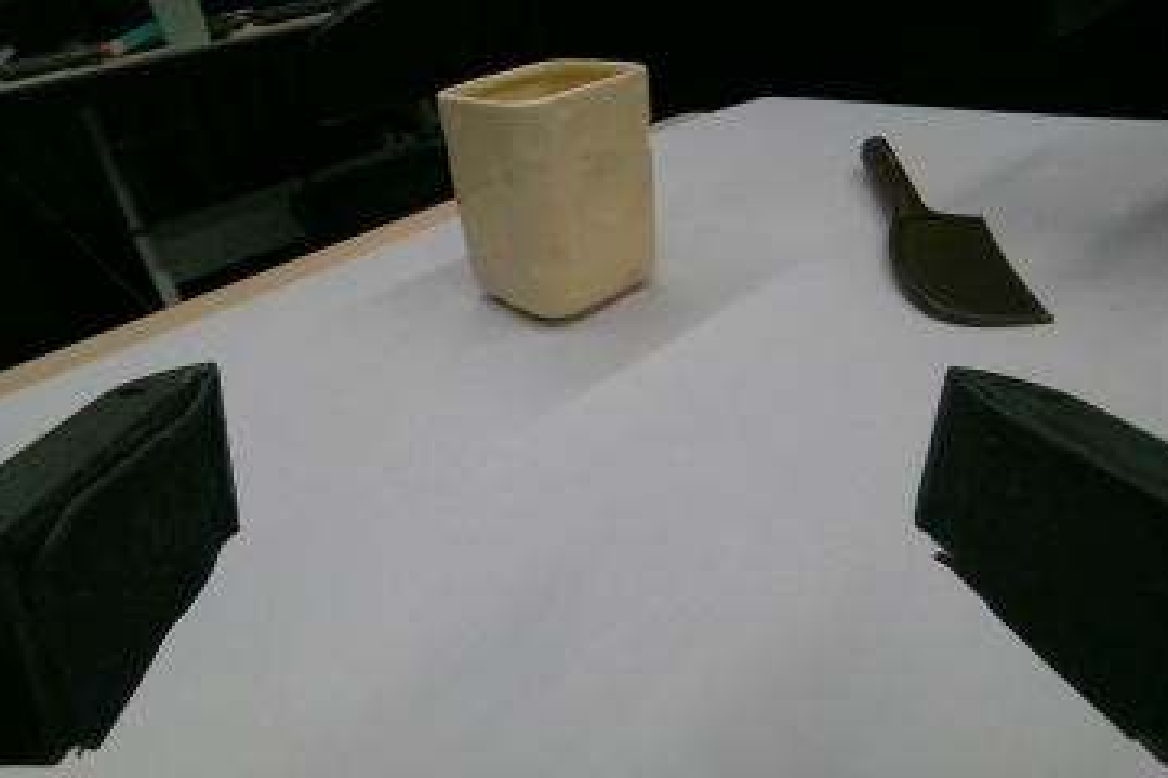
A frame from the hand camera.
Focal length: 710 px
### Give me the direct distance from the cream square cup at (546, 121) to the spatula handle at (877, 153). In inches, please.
10.3 in

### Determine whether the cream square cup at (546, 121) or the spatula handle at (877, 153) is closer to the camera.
the cream square cup

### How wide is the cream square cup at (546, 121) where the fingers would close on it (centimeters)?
9.8 cm

